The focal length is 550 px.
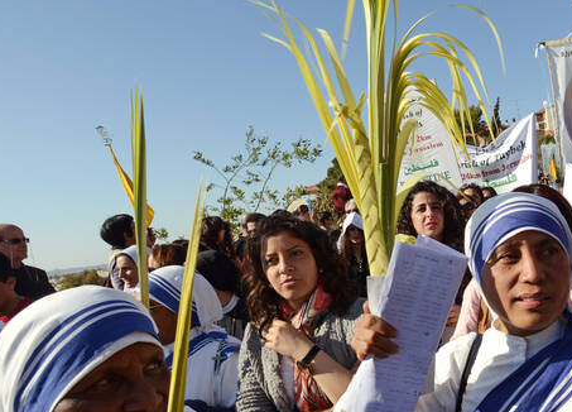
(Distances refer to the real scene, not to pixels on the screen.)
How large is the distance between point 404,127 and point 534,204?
1.59 ft

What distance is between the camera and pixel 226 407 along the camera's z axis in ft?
9.25

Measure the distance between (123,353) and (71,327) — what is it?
0.46 ft

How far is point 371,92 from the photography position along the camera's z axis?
1.62 m

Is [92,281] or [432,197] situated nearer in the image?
[432,197]

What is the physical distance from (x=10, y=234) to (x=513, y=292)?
4930mm

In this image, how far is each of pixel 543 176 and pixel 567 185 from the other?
10797mm

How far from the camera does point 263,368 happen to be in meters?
2.60

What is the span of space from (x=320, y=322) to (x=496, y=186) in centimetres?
617

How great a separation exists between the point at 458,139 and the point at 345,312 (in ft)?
3.67

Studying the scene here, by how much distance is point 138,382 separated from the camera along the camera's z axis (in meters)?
1.41

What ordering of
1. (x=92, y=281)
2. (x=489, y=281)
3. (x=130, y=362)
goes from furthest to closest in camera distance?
(x=92, y=281) > (x=489, y=281) > (x=130, y=362)

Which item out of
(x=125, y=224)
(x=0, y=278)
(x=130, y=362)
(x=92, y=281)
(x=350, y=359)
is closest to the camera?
(x=130, y=362)

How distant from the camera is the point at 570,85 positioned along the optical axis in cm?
926

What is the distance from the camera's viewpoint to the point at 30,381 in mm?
1413

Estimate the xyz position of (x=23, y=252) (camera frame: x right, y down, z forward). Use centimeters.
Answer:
(-248, 43, 546)

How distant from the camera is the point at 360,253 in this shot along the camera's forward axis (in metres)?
5.36

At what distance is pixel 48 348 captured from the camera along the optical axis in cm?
140

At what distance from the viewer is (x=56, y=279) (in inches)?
926

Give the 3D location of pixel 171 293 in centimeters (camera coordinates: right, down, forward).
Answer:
(-59, 45, 291)

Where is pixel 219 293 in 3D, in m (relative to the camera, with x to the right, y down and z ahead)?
(-0.54, 0.72, 4.58)

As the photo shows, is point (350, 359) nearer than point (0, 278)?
Yes

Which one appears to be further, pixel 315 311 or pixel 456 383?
pixel 315 311
